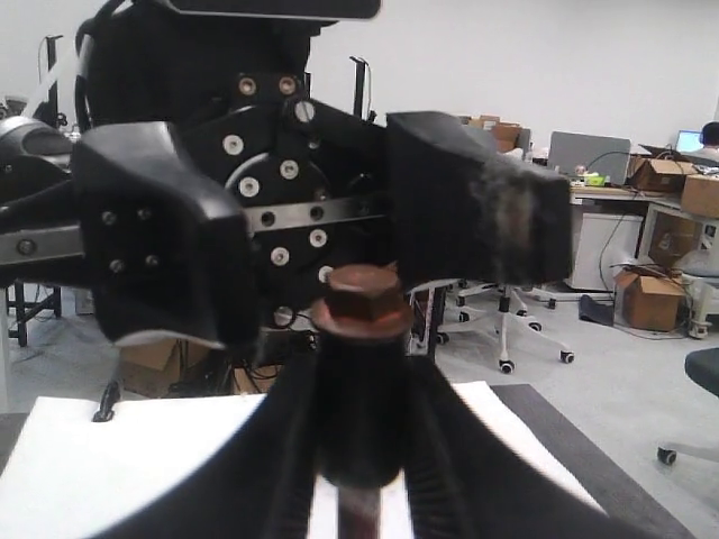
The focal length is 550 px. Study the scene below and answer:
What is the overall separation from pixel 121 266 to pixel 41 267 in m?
0.026

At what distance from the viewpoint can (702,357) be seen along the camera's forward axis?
5.934 ft

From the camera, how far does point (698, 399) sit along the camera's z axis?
2422 mm

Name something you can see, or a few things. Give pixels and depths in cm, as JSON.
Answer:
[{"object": "rusty hex-head bolt", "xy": [360, 298], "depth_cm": 10.1}, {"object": "black sleeve", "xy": [360, 409], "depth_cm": 10.4}]

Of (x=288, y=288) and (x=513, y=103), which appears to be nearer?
(x=288, y=288)

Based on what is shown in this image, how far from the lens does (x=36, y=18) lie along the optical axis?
381.0 cm

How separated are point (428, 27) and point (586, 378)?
2.884 meters

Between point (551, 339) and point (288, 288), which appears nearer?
point (288, 288)

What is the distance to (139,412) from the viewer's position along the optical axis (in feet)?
2.221

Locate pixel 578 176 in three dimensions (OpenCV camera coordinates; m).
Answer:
(1.379, -0.431, 3.490)

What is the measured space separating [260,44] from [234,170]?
46 millimetres

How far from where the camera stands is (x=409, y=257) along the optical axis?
0.158 m

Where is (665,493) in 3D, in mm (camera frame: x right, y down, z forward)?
(970, 788, 1755)

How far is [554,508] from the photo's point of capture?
0.214 feet

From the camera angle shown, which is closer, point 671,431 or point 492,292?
point 671,431

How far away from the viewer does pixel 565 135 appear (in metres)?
3.682

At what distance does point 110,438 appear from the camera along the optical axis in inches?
24.49

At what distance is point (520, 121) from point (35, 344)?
361.7 cm
